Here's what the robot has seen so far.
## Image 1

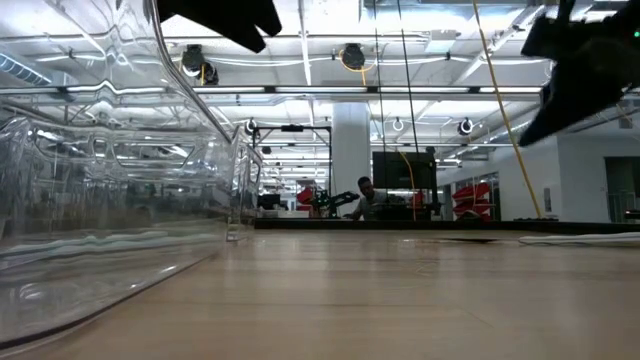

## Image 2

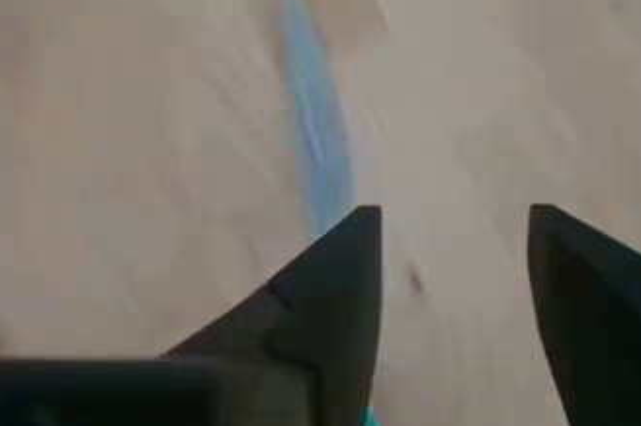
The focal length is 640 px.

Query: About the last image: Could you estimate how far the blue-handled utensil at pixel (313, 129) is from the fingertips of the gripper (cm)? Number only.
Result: 12.7
